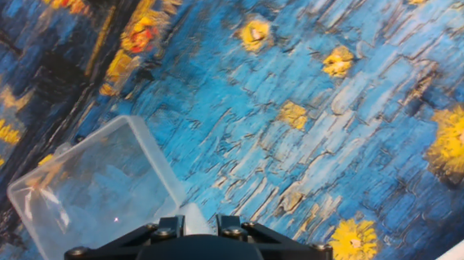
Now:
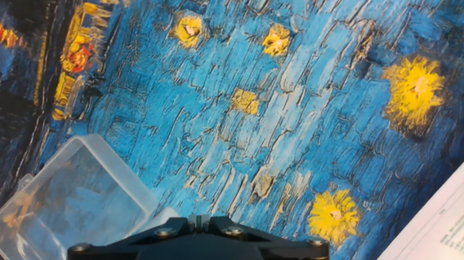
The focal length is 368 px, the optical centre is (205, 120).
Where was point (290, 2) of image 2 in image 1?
[360, 27]
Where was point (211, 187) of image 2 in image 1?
[238, 192]
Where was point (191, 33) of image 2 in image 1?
[256, 38]
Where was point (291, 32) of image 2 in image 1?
[354, 56]
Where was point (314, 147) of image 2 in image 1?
[350, 174]
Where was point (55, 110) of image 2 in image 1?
[104, 85]
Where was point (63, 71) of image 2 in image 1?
[121, 48]
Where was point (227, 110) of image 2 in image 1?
[273, 120]
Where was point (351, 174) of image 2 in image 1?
[379, 207]
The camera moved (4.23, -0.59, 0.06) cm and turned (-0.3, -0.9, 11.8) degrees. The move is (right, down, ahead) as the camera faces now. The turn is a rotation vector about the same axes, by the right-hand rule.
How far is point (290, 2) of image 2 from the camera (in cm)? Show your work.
Same point in image 1: (360, 27)
Lens distortion: small
With the camera's turn undone = (360, 27) rotated by (0.3, 0.9, -11.8) degrees = (344, -6)
Disparity in x = 344 − 290 = 54 px
Pixels from centre = 344 − 205 = 139 px
Depth = (focal length × move right − pixels from centre × move ahead) / disparity = (368 × 4.23 − 139 × 0.06) / 54 = (1556.64 − 8.34) / 54 = 1548.3 / 54 = 28.7 cm
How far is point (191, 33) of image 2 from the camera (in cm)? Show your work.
Same point in image 1: (256, 38)
Lens distortion: small
With the camera's turn undone = (256, 38) rotated by (0.3, 0.9, -11.8) degrees = (244, 27)
Disparity in x = 244 − 191 = 53 px
Pixels from centre = 244 − 205 = 39 px
Depth = (focal length × move right − pixels from centre × move ahead) / disparity = (368 × 4.23 − 39 × 0.06) / 53 = (1556.64 − 2.34) / 53 = 1554.3 / 53 = 29.3 cm
